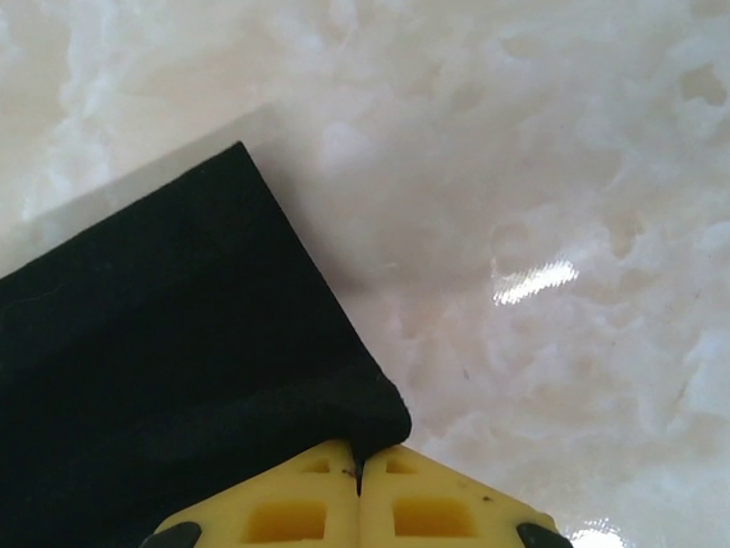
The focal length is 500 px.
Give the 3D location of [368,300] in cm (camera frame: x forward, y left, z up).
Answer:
(16.6, -0.1, -0.9)

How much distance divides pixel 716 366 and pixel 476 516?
12.4 centimetres

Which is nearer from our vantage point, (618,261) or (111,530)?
(618,261)

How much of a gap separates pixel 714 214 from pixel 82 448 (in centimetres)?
22.5

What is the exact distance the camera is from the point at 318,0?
16.6cm

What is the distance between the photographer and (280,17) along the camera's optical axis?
16.8cm

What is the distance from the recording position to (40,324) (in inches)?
7.06

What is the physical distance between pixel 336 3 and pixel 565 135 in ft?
0.280

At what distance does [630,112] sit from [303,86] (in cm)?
10.3

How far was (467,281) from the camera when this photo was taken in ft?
0.529

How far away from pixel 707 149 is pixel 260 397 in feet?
0.521

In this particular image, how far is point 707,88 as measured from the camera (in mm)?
149

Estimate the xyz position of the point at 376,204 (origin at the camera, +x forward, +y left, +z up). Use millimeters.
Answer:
(165, -4, 23)

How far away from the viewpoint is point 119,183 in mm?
179

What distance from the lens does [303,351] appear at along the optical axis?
0.165 meters

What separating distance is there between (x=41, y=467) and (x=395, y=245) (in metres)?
0.155

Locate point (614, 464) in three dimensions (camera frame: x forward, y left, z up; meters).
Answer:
(0.156, -0.078, -0.059)

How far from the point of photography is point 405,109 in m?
0.163

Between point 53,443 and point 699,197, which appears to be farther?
point 53,443

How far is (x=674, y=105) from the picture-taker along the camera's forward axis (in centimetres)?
15.1
